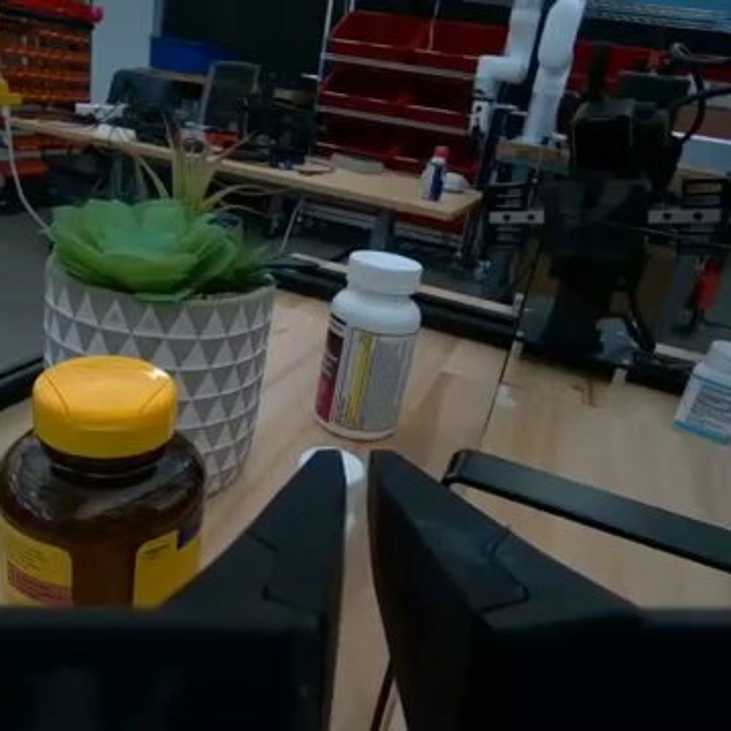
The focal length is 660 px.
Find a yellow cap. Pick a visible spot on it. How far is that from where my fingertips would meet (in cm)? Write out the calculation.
Where the fingertips would meet: at (365, 487), depth ≈ 11.0 cm
Yellow cap: at (104, 394), depth ≈ 20.9 cm
Forward = object depth - fingertip depth = 20.9 - 11.0 = 9.9 cm
Right of the fingertips ≈ -7.4 cm
Down from the fingertips ≈ -1.2 cm
Total distance = sqrt(forward^2 + right^2 + down^2) = sqrt(9.9^2 + (-7.4)^2 + (-1.2)^2) = 12.4 cm
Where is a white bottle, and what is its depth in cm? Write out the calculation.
Pixel: (374, 321)
Edge pixels: (328, 338), (412, 353)
Span in the image = sqrt((412 - 328)^2 + (353 - 338)^2) = 85 px
Physical span ≈ 6.1 cm
Depth = focal length * physical span / span in the image = 660 * 6.1 / 85 = 47.4 cm
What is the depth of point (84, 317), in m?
0.336
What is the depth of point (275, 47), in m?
4.755
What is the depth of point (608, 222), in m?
0.505
